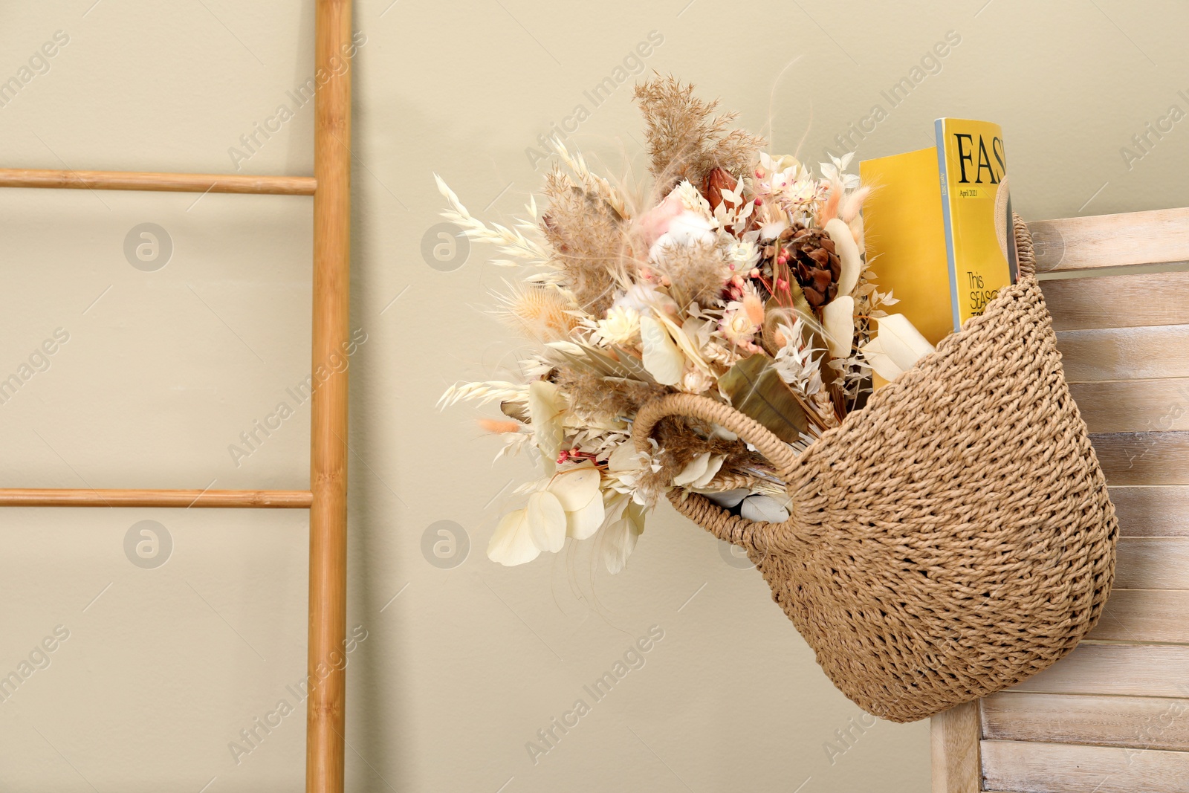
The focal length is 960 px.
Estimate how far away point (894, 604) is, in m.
0.842
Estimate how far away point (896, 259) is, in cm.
92.8
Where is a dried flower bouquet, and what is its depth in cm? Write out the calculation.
Position in the image: (679, 327)
Endpoints: (490, 555), (847, 156)
Size in pixels = sqrt((847 - 490)**2 + (555 - 156)**2) = 535 px
Actual size ~ 50.0 cm
Depth = focal length * actual size / size in pixels = 960 * 50.0 / 535 = 89.7 cm
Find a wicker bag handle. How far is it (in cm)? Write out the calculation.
Position in the image: (740, 428)
Endpoints: (673, 394), (765, 552)
Size in pixels = sqrt((765 - 673)**2 + (552 - 394)**2) = 183 px
Actual size ~ 16.2 cm
Depth = focal length * actual size / size in pixels = 960 * 16.2 / 183 = 85.0 cm
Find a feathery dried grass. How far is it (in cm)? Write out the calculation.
Position in the image: (585, 241)
Endpoints: (559, 169), (606, 311)
Size in pixels = sqrt((606 - 559)**2 + (311 - 169)**2) = 150 px
Actual size ~ 13.7 cm
Depth = focal length * actual size / size in pixels = 960 * 13.7 / 150 = 87.7 cm
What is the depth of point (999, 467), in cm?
80.0
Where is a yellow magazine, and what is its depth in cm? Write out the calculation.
Position in the image: (943, 226)
Endpoints: (931, 342), (953, 119)
Size in pixels = sqrt((953 - 931)**2 + (342 - 119)**2) = 224 px
Actual size ~ 20.9 cm
Depth = focal length * actual size / size in pixels = 960 * 20.9 / 224 = 89.6 cm
